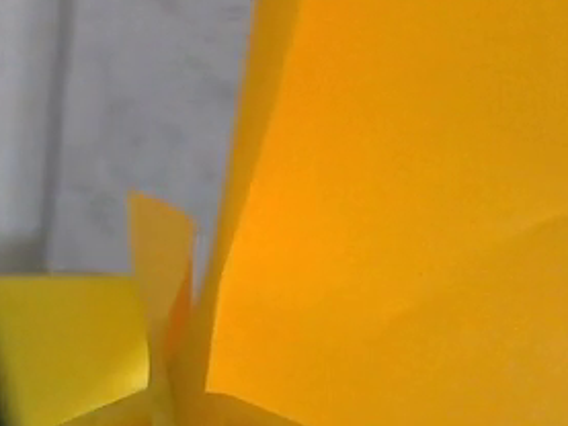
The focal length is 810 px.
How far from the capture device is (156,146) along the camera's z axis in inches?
17.70

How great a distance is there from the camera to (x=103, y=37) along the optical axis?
531 mm

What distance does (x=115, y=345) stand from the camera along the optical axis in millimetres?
209

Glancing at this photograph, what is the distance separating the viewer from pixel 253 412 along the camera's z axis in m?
0.09

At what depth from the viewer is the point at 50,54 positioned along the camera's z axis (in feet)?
2.22

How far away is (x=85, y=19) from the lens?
568 mm

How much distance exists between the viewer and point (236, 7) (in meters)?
0.37

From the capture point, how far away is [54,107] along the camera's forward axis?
630mm

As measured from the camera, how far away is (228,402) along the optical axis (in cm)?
8.8
